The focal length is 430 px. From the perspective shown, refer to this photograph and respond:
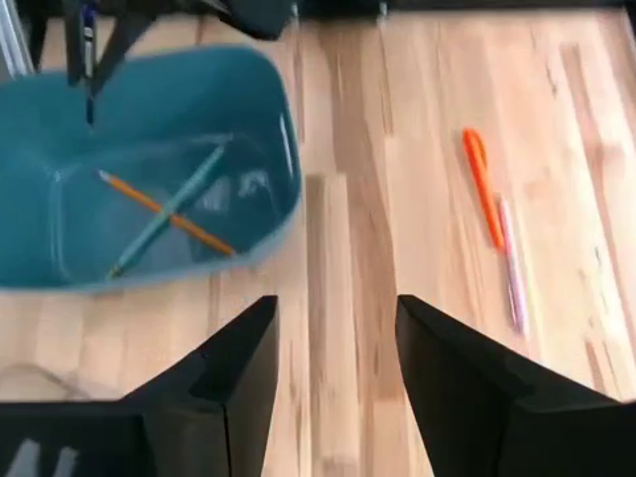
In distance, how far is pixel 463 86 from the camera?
51.3cm

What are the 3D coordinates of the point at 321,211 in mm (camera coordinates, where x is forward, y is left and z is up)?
(459, -3, 29)

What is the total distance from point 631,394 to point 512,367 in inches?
17.83

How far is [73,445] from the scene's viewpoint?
35 mm

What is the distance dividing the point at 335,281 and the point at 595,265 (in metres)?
0.27

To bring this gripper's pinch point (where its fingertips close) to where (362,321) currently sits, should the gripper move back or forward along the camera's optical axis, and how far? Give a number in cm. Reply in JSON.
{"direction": "forward", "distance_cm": 31.6}

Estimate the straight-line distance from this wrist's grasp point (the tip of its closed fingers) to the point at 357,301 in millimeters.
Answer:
326

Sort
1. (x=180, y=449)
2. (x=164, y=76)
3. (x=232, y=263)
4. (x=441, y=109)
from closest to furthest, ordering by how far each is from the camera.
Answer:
(x=180, y=449)
(x=232, y=263)
(x=164, y=76)
(x=441, y=109)

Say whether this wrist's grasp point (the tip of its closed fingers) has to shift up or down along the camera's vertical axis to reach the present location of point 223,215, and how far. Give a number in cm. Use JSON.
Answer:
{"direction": "up", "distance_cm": 4.3}

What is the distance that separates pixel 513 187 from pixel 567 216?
6.3cm

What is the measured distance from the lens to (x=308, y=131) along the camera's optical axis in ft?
1.60

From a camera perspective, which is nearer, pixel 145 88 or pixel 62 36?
pixel 145 88

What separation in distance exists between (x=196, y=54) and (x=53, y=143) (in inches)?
7.17

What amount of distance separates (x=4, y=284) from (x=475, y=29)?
574mm

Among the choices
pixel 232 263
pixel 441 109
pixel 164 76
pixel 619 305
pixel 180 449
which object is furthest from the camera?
pixel 441 109

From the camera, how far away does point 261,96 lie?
0.41m

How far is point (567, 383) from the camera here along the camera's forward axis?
0.07 m

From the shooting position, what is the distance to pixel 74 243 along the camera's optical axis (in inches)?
17.12

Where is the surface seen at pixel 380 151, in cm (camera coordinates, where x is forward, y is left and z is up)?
(48.3, -7.0, 9.7)

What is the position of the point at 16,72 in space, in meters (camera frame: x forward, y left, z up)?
(0.480, 0.349, 0.192)

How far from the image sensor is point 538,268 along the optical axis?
448 mm

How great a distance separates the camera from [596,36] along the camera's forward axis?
542 millimetres

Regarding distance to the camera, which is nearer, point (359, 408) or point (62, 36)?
point (359, 408)

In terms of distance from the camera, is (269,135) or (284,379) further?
(269,135)

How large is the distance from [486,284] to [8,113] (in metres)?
0.48

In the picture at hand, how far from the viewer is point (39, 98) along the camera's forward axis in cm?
37.7

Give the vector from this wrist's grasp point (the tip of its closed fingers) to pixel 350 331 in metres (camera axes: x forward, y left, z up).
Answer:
(0.312, -0.025, -0.072)
